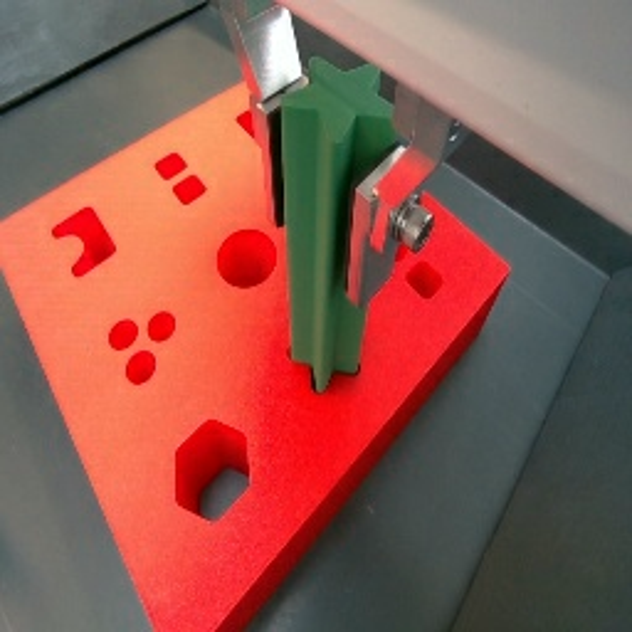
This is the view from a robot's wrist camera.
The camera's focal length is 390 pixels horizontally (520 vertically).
> Work out how far the surface at <223, 366> is from the camera's viewpoint. Give it in metres. Format: JSON
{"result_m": 0.198}
> Tell me the distance between the camera and the surface at <97, 588>. Give it in metres. Format: JSON
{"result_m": 0.197}
> What's the distance from my viewpoint to the surface at <519, 364> (metres)? Format: JSON
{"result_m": 0.259}
> Give me the depth of the surface at <58, 391>. Give it in metres. Format: JSON
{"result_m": 0.190}
> From where this photo was taken, how far away is the surface at <218, 438> (metres)? Format: JSON
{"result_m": 0.199}
> how far away is the surface at <166, 40> from the camera in this shot
Give it in metres. Format: JSON
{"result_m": 0.434}
> What's the depth to the surface at <420, 164> (metres)? Format: JSON
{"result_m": 0.106}
